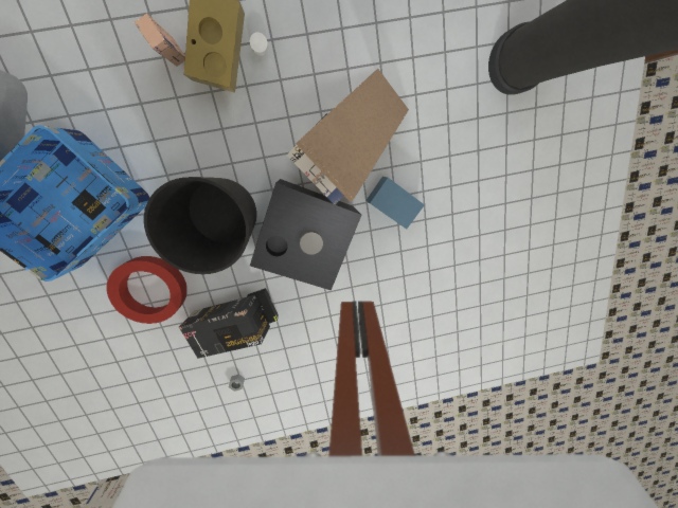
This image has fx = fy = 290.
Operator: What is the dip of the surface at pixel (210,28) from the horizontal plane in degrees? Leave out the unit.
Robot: 1
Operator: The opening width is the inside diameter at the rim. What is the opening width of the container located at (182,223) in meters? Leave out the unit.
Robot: 0.11
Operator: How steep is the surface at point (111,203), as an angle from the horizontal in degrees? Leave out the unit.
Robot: 0
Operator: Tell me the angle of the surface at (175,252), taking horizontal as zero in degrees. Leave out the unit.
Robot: 86
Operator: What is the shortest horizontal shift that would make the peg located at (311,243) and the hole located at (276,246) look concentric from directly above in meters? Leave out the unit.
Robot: 0.05
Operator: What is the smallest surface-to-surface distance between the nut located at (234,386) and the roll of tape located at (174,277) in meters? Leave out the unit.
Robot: 0.17
